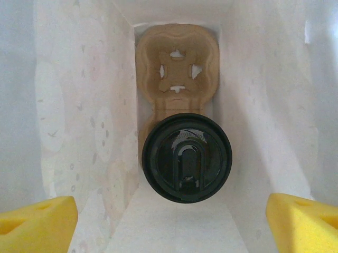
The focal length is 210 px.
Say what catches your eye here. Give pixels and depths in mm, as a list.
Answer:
- tall white paper bag (79,131): 139 mm
- tan moulded-pulp cup carrier (177,68): 310 mm
- round black plastic lid (187,158): 189 mm

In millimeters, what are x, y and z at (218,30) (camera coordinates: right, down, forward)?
(62, -122, 260)

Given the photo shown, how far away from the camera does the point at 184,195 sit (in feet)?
0.617

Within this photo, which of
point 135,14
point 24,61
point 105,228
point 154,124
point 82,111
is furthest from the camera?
point 154,124

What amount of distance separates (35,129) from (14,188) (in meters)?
0.027

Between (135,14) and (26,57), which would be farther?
(135,14)

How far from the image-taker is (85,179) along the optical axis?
0.472ft

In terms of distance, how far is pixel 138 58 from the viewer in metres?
0.270

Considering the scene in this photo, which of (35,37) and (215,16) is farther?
(215,16)

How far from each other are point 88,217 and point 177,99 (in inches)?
7.25

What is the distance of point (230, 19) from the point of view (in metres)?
0.213

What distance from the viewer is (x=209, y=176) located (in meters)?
0.192

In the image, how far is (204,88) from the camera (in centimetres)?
28.0

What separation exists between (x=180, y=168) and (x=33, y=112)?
0.419 feet

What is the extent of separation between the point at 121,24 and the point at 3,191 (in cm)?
19.7

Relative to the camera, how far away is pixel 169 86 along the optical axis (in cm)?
31.4

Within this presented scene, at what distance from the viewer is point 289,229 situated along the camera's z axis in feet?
0.255

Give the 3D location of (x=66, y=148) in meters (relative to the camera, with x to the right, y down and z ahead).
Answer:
(-0.062, 0.013, 0.123)
